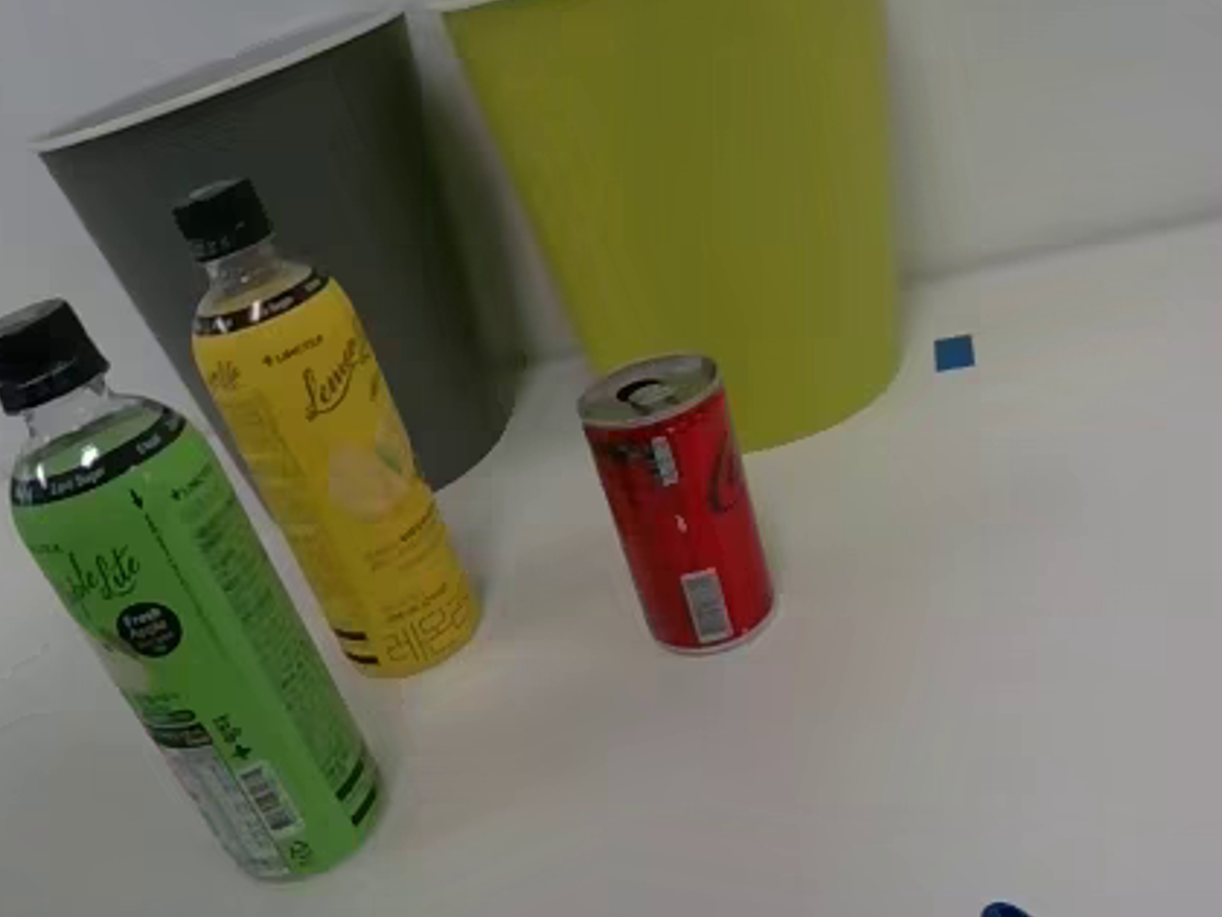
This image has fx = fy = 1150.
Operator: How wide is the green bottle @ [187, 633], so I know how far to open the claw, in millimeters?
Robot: I'd estimate 59 millimeters.
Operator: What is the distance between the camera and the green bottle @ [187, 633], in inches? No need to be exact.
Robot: It's about 14 inches away.
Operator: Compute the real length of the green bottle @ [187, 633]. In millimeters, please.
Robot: I'd say 208 millimeters.
